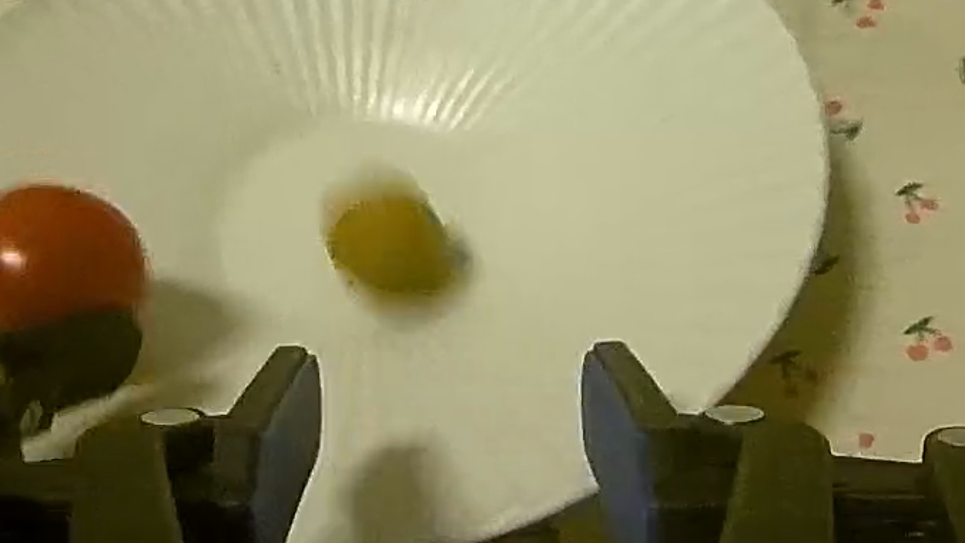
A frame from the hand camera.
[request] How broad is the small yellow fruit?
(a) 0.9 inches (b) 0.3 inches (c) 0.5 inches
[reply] a
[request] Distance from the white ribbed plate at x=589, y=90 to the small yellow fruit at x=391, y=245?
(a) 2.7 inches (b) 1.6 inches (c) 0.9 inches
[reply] a
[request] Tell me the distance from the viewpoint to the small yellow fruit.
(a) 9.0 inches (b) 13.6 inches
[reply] a
